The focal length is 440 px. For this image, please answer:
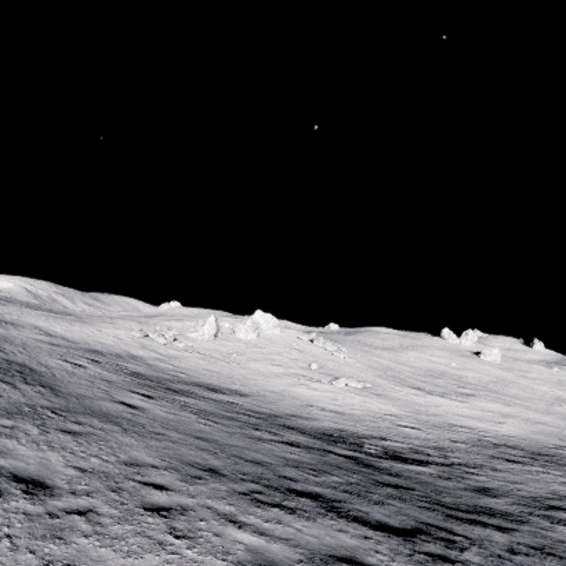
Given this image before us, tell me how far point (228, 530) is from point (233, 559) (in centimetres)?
92

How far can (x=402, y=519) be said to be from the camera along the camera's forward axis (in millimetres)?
10421

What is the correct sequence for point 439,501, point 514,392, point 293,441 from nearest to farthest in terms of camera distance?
1. point 439,501
2. point 293,441
3. point 514,392

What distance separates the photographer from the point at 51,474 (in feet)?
25.8

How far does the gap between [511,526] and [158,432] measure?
1014 cm

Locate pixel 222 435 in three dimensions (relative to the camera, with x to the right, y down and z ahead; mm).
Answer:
(-2072, 5256, 14563)

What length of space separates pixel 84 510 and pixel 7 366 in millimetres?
11793

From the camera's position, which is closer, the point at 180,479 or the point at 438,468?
the point at 180,479

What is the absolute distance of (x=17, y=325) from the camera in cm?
2906

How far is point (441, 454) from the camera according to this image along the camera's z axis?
20.9m

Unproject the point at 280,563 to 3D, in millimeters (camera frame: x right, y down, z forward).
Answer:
(-47, 4507, 6763)

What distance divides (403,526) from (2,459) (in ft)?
28.5

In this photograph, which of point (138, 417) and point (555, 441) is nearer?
point (138, 417)

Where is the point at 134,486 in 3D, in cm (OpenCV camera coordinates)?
(-293, 405, 826)

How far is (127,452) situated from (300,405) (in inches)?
731

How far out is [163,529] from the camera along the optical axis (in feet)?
22.6

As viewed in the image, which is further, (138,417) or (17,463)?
(138,417)

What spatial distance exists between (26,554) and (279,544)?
4002 millimetres

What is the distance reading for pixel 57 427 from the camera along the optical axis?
10.5 meters

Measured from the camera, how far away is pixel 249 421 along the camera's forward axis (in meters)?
18.6

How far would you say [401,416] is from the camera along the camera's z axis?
100ft

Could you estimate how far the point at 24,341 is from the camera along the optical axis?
23782 millimetres

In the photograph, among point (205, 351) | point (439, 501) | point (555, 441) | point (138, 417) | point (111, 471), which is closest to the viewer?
point (111, 471)
